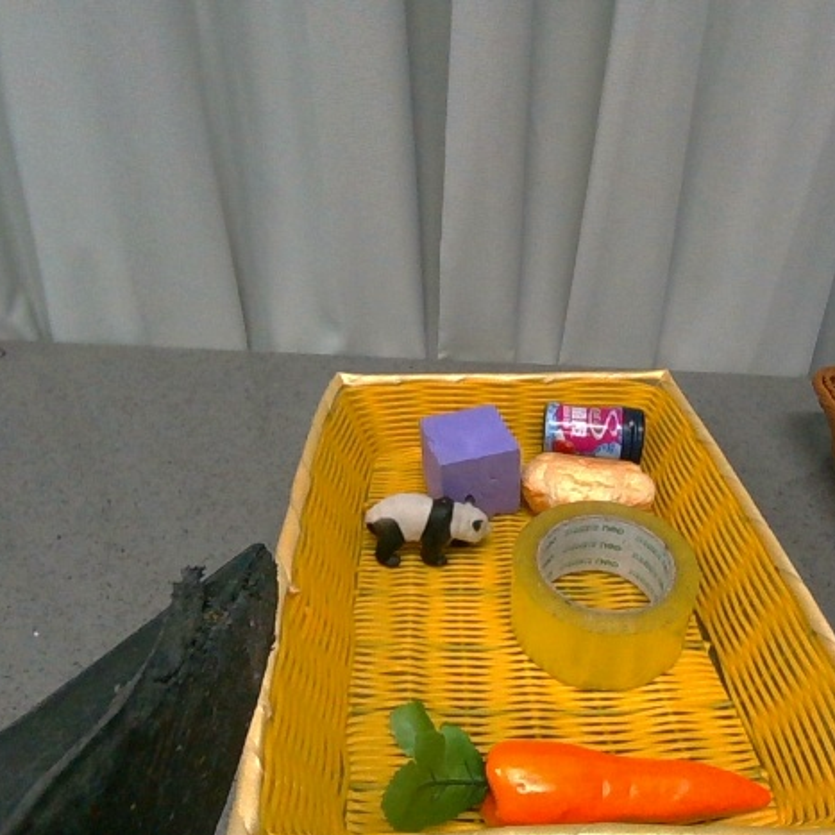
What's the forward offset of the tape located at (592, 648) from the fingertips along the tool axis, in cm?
19.8
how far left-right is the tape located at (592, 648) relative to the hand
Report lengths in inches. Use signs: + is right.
+1.5
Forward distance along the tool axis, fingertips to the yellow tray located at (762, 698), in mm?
185
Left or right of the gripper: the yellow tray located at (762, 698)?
right
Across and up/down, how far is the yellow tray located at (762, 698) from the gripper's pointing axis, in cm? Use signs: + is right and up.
[+13.2, -24.8]
